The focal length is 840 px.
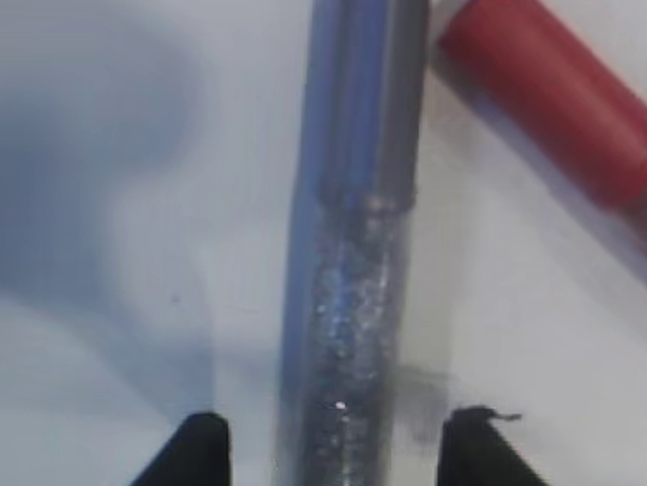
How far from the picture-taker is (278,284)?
12.6 centimetres

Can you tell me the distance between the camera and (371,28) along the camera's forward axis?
107 mm

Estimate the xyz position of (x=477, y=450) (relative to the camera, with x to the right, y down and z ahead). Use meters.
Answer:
(0.019, 0.025, 0.104)

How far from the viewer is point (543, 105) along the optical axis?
110 mm

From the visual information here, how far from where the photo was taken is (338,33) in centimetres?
11.0

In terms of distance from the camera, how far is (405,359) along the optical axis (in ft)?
0.42

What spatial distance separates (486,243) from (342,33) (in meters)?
0.04

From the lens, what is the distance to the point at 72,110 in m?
0.12

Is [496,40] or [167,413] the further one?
[167,413]

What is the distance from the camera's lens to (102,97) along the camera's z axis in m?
0.12

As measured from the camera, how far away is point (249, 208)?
0.404ft

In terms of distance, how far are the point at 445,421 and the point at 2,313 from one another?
6.8 centimetres

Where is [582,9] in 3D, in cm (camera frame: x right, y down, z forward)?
(3.5, -3.1, 11.4)

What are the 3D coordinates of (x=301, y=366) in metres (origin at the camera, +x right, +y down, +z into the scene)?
(-0.003, 0.018, 0.126)

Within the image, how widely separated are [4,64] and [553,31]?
75 mm

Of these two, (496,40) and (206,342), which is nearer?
(496,40)

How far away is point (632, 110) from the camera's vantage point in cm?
10.9

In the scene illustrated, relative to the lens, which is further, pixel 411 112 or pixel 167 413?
pixel 167 413

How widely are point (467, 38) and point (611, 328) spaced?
0.160 ft
